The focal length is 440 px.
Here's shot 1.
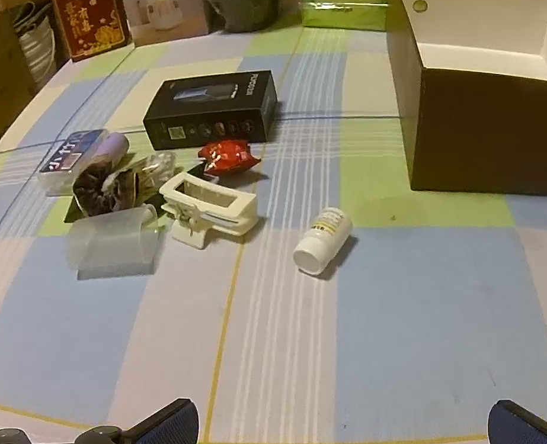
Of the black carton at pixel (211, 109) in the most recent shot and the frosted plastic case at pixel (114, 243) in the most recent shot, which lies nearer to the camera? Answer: the frosted plastic case
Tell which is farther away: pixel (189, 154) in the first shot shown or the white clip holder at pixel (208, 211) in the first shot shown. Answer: pixel (189, 154) in the first shot shown
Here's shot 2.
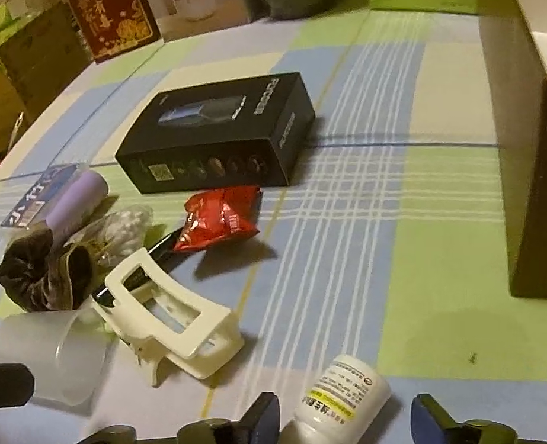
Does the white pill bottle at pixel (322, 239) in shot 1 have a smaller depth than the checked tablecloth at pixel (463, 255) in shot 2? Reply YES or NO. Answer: NO
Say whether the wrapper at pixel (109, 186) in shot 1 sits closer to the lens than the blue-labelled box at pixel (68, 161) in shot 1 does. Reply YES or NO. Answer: YES
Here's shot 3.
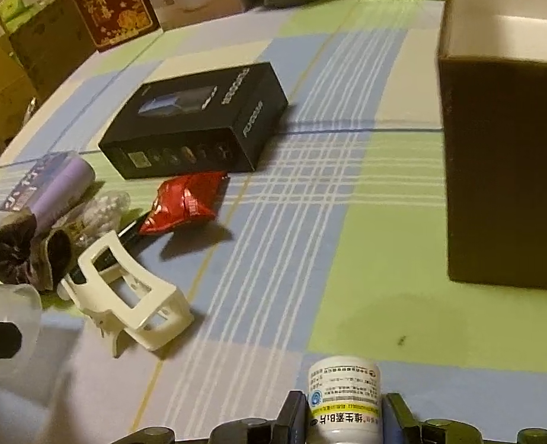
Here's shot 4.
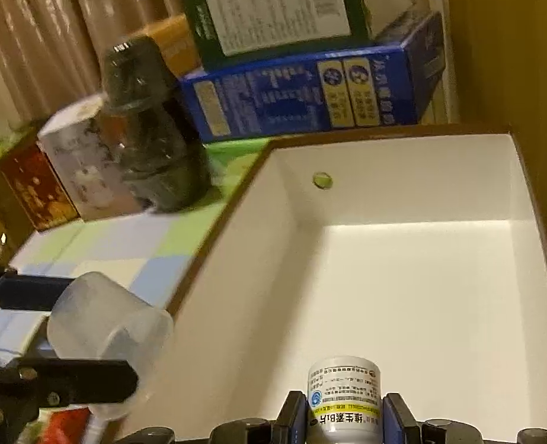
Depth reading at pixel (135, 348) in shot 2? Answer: about 206 mm
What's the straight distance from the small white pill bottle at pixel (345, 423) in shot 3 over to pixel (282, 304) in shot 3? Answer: about 105 mm
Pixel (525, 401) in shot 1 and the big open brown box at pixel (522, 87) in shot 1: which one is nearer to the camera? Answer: pixel (525, 401) in shot 1
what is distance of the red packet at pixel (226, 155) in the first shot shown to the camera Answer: about 400 mm
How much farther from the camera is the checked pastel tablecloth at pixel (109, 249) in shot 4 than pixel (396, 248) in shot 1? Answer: 311 mm
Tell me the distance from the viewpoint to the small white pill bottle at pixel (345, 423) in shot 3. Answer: about 121 mm
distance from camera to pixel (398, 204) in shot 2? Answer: about 257 mm
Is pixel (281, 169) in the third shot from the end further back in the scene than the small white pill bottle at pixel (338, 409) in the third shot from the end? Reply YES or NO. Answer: YES
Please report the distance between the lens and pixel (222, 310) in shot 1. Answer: about 308 mm
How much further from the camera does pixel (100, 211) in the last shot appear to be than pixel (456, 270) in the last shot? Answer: about 319 mm
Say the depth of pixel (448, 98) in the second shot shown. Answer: about 324 mm
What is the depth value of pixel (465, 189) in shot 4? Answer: about 423 mm
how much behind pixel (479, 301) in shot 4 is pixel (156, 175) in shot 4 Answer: about 247 mm
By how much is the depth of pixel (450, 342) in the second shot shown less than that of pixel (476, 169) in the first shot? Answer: 162 mm
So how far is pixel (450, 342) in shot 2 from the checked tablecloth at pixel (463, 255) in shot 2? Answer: about 54 mm
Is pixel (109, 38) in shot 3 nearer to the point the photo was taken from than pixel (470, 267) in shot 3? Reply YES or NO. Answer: NO
